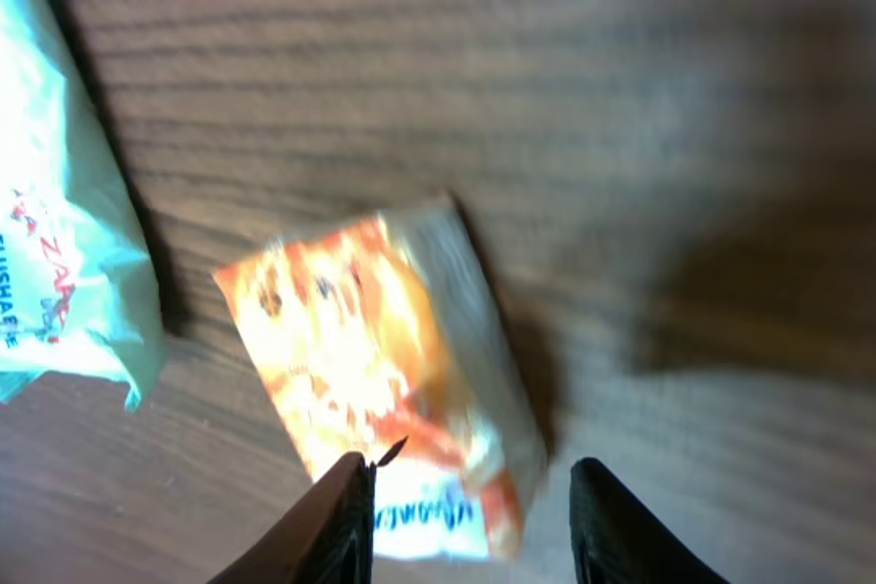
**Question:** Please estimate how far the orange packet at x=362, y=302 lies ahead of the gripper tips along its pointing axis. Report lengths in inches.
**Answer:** I'd say 0.8 inches.

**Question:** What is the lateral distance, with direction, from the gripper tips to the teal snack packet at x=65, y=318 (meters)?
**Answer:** Maybe 0.111 meters left.

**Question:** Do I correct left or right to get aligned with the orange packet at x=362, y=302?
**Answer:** From what I can see, left.

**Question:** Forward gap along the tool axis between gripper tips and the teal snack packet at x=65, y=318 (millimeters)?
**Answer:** About 49 millimeters.

